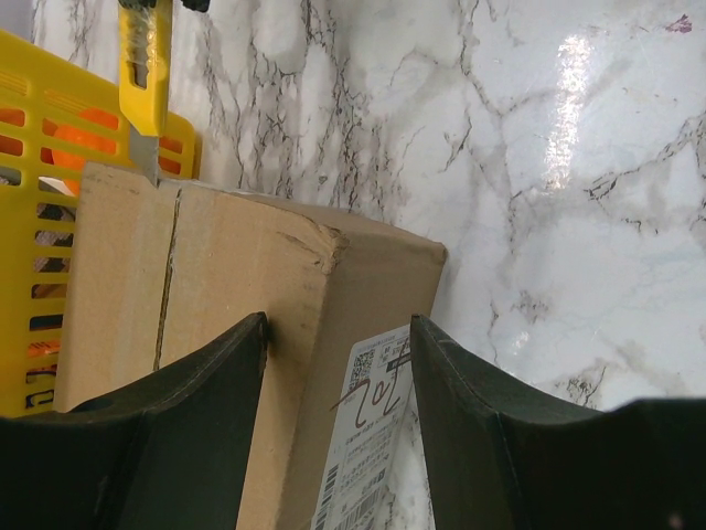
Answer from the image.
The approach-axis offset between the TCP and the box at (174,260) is 4 centimetres.
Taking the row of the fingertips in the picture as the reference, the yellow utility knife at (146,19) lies above it.
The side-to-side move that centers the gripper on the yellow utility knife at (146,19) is 7 centimetres left.
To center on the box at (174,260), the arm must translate left.
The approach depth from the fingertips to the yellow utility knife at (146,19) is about 9 centimetres.
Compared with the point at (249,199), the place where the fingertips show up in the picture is lower.
